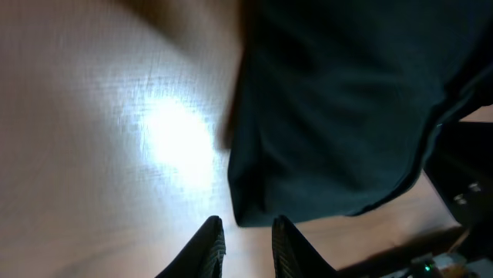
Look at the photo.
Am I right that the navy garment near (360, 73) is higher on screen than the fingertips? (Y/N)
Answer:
Y
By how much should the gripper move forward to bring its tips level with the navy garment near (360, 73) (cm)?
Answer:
9.5cm
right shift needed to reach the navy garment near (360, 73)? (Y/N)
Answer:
Y
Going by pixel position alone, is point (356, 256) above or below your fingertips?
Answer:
below
